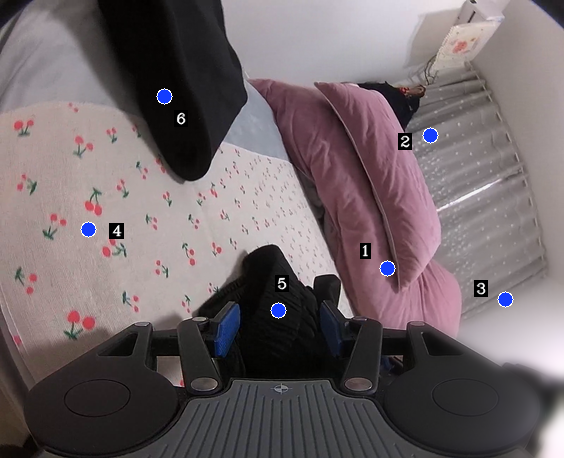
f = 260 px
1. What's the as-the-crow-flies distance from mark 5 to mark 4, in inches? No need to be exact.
5 in
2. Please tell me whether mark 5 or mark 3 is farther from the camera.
Mark 3
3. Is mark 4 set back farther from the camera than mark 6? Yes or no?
No
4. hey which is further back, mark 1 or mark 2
Mark 2
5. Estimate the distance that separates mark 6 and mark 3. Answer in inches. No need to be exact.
129 in
